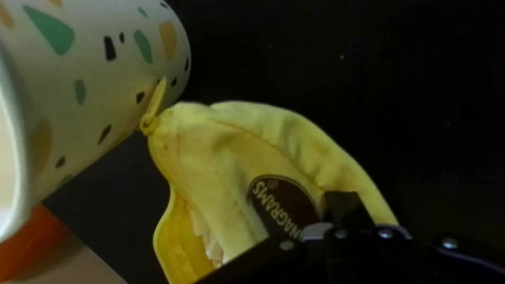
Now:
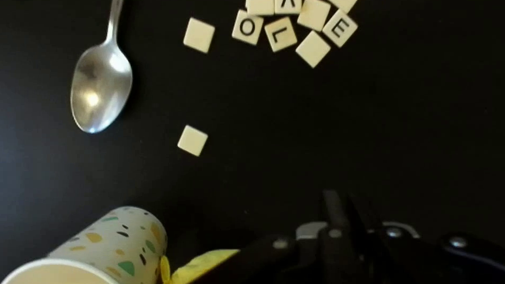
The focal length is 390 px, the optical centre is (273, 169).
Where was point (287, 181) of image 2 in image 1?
[447, 1]
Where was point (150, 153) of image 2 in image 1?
out of view
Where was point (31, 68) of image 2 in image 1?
out of view
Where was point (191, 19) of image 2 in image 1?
out of view
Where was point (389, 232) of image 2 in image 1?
on the gripper
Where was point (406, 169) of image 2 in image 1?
out of view
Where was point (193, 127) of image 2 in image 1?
out of view
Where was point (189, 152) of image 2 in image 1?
out of view
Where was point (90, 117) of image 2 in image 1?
out of view
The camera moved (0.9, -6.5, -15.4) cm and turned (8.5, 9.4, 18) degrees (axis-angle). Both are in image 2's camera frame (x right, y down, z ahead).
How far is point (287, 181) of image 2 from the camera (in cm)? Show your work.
Same point in image 1: (447, 1)
Lens distortion: small
With the camera's turn undone = (447, 1) rotated by (-8.5, -9.4, -18) degrees = (324, 40)
Shift in y = 40 - 181 = -141 px
Pixels from centre = 40 - 169 = -129 px
Depth = (focal length * move down - pixels from centre * move ahead) / shift = (390 * (-6.5) - (-129) * (-15.4)) / (-141) = (-2535 - 1986.6) / (-141) = -4521.6 / (-141) = 32.1 cm
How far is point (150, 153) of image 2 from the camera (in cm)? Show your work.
Same point in image 1: out of view, so can't triangulate
Estimated depth ≈ 31.6 cm
